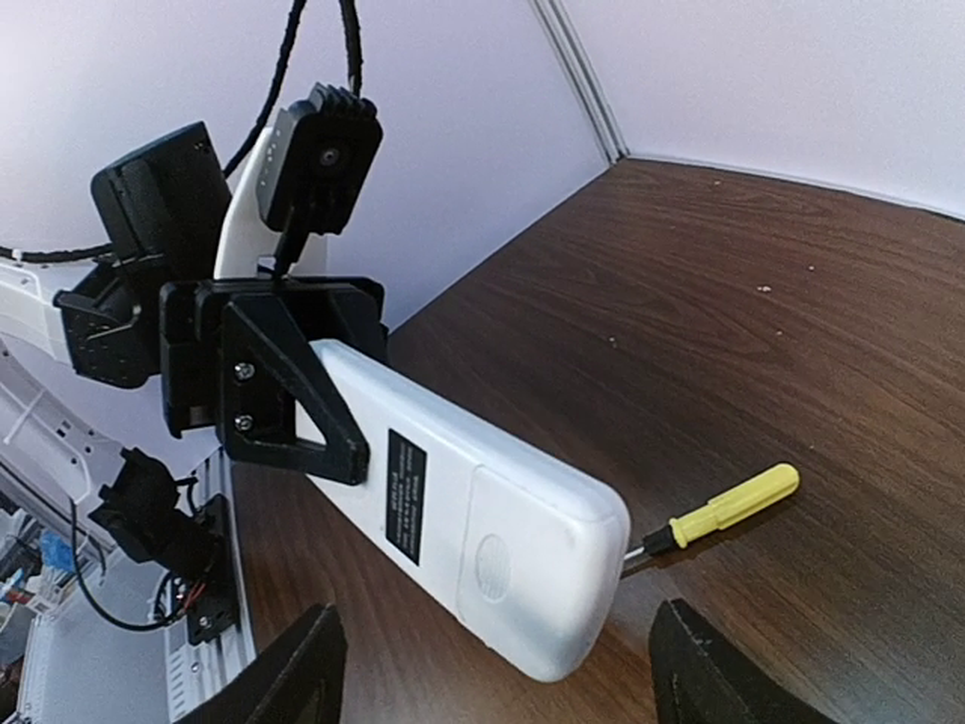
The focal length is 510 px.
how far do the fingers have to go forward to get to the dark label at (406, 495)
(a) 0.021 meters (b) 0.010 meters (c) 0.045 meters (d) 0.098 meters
c
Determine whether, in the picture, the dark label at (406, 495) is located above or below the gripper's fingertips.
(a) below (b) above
b
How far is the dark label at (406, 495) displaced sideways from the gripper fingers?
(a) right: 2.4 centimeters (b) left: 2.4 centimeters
b
